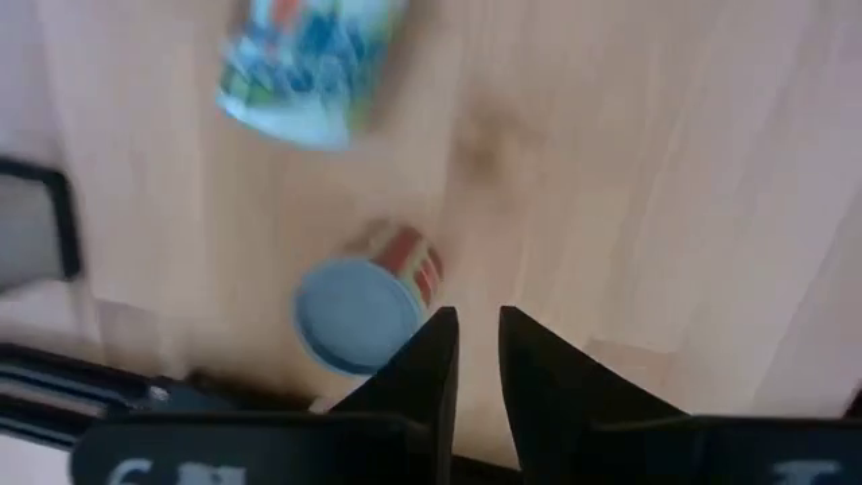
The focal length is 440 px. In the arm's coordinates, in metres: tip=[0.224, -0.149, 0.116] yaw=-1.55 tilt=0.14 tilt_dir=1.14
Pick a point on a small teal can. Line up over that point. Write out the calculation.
Small teal can: at (306, 51)
Going straight down, the gripper lands at: (486, 213)
Error right in the picture ~ -0.066 m
Error up in the picture ~ 0.073 m
Picture right, in the arm's axes = (cos(yaw), sin(yaw)) = (cos(-1.55), sin(-1.55)) = (0.021, -1.000)
Picture up, in the arm's axes = (-sin(yaw), cos(yaw)) = (1.000, 0.021)
Move = error right * picture right + error up * picture up = -0.066 * (0.021, -1.000) + 0.073 * (1.000, 0.021) = (0.072, 0.068) m
Goal = tip + move = (0.224, -0.149) + (0.072, 0.068) = (0.296, -0.081) m
Length of the move = sqrt(0.072**2 + 0.068**2) = 0.099 m
Lined up before the move (within 0.02 m)? 0.099 >= 0.02, so no
